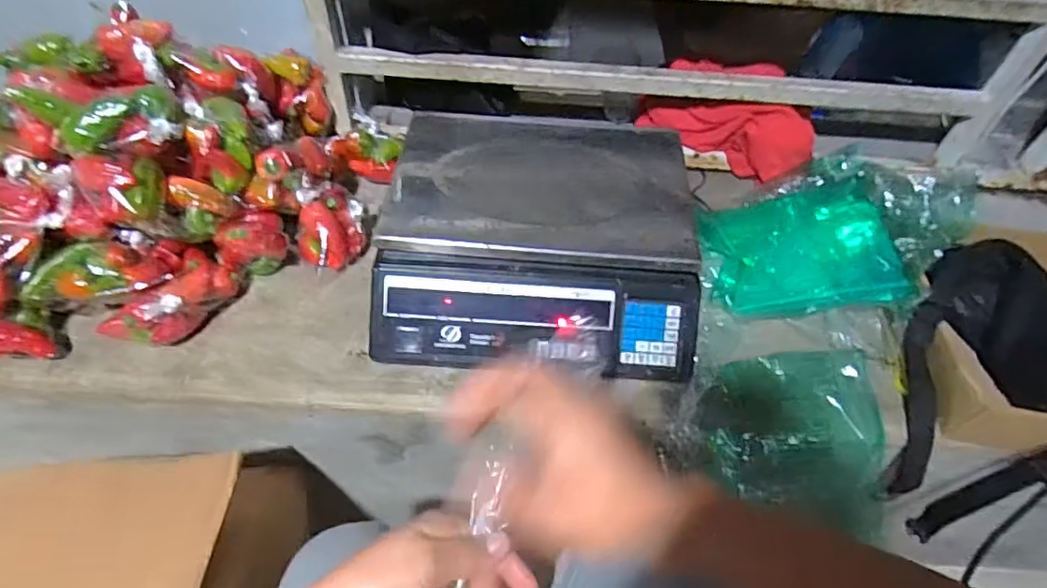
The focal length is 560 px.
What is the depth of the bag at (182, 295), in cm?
59.8
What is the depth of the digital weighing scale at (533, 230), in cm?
63.1
